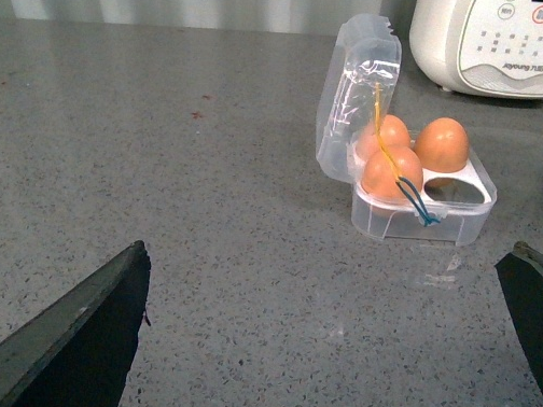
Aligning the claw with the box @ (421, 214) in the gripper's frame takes 8 cm right and 10 cm down.
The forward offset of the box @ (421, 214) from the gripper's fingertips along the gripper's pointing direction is 15 cm.
